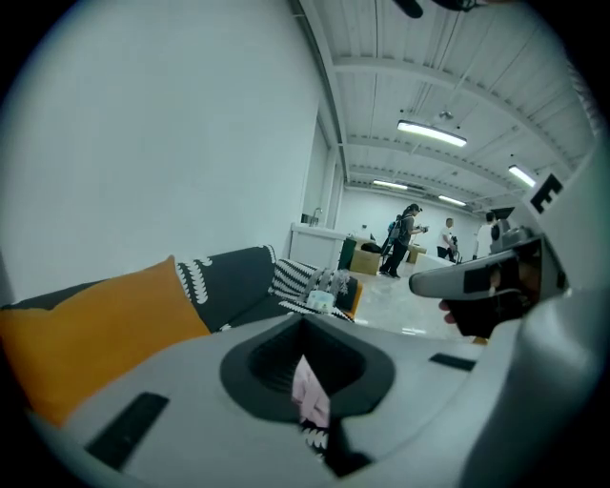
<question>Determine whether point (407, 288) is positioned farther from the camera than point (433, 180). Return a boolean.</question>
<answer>false</answer>
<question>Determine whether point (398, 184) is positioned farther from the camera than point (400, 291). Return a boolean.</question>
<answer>true</answer>
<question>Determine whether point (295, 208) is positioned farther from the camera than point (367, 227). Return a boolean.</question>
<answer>false</answer>
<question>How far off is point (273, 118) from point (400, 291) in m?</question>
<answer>2.49 metres</answer>
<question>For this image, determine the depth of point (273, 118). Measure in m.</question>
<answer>0.68 metres</answer>
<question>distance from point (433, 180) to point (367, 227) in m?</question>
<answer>2.33 metres</answer>
